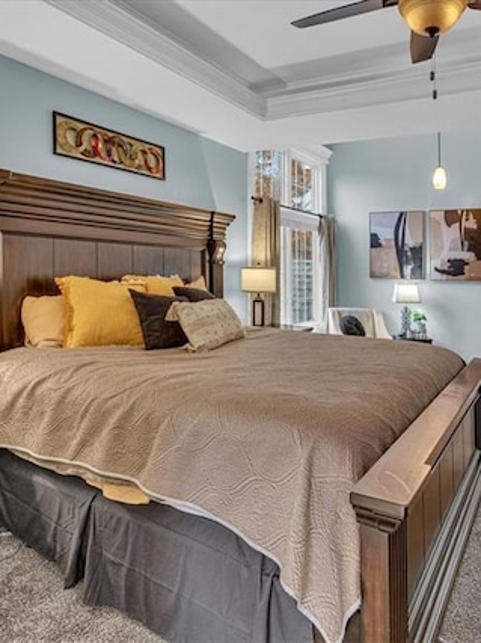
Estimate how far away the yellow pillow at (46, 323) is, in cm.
292.4
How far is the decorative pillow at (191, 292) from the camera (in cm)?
337.7
